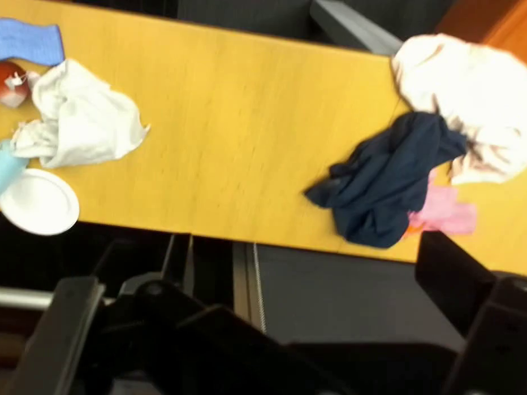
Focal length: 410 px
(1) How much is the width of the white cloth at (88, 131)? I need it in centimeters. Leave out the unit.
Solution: 19.5
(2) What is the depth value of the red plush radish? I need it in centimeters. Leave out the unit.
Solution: 69.9
